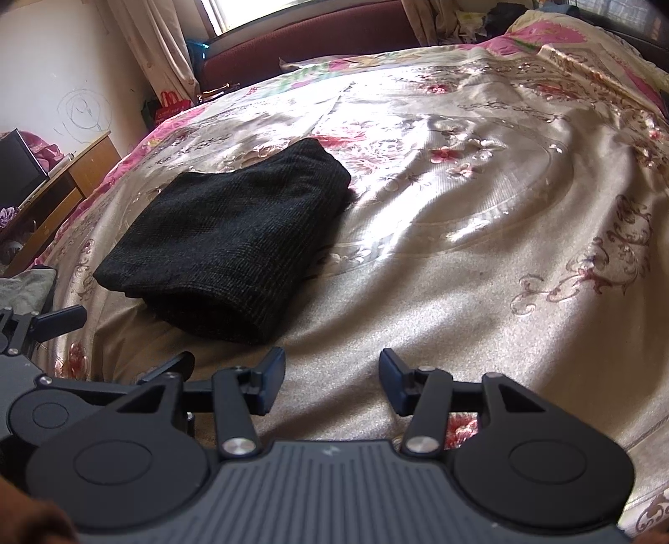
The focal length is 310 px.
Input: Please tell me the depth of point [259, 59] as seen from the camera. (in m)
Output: 1.784m
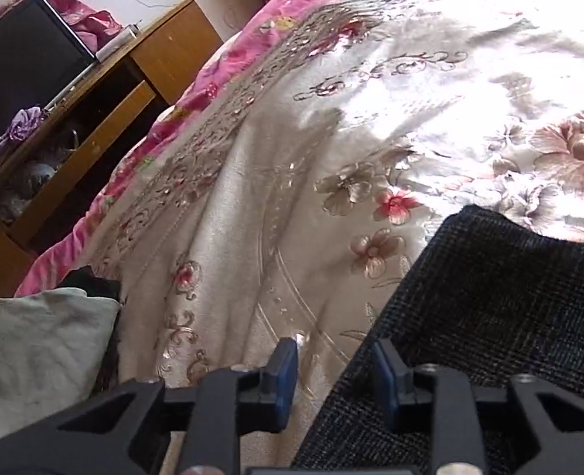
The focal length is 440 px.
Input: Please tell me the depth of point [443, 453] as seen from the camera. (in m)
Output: 0.060m
